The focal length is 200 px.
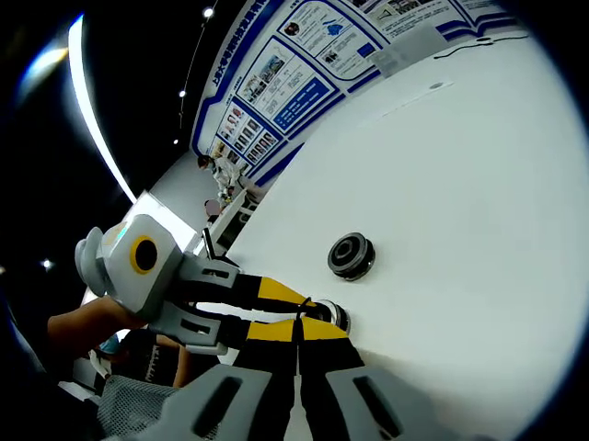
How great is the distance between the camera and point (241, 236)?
2.099 ft

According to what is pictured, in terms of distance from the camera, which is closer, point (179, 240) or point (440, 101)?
point (440, 101)

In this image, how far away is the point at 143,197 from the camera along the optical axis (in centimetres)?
319.8

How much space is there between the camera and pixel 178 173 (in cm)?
368.0

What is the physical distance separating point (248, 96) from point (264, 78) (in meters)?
0.429

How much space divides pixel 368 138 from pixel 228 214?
182.9 centimetres

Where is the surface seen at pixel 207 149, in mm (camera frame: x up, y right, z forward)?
(1670, -1933, 3591)

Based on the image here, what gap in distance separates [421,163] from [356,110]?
56.9cm

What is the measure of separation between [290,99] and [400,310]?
264.0 centimetres

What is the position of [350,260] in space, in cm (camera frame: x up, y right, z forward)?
(-2.7, 4.3, 15.7)

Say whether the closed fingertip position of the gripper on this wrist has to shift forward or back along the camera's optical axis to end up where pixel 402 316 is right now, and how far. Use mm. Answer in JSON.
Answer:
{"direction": "back", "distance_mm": 18}

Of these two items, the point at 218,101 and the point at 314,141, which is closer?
the point at 314,141

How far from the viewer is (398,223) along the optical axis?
6.47 inches

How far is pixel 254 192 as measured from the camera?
230.7cm

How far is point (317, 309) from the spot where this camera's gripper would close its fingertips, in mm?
21

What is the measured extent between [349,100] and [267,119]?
1.248 metres

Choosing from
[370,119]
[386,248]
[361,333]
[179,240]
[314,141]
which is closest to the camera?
[361,333]

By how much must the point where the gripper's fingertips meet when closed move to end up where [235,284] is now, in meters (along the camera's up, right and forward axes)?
(0.015, -0.056, 0.025)

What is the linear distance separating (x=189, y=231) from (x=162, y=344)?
11.768 ft

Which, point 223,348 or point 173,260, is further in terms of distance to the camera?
point 173,260

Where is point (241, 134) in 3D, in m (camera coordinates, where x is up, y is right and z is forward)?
(1.581, -0.964, 2.943)

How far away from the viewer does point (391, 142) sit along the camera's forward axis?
10.65 inches

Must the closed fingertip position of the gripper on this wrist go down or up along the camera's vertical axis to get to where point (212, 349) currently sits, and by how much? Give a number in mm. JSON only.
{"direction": "down", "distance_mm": 24}

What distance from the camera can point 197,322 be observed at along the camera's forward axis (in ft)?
0.387

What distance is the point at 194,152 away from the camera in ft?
12.791

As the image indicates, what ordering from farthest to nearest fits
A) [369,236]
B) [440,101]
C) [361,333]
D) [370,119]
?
1. [370,119]
2. [440,101]
3. [369,236]
4. [361,333]

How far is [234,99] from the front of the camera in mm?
2363
